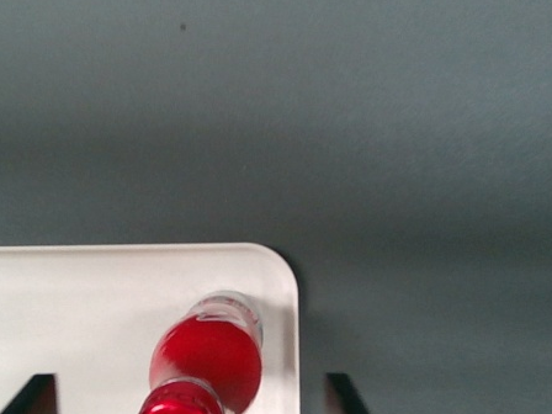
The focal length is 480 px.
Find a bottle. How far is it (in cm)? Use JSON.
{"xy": [205, 369], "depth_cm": 19.9}
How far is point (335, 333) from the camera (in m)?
0.326
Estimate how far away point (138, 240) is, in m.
0.337
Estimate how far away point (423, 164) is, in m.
0.327
